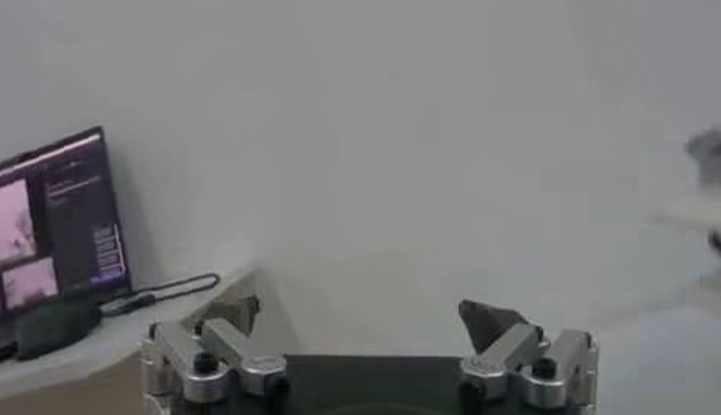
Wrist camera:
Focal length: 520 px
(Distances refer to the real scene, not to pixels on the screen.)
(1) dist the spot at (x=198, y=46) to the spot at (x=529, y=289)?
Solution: Roughly 56.8cm in a straight line.
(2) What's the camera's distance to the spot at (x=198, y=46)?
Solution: I'd say 72.8cm.
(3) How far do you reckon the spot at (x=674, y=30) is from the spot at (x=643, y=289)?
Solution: I'd say 31.3cm.
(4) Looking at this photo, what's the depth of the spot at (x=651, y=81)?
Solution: It's about 61.9cm away.
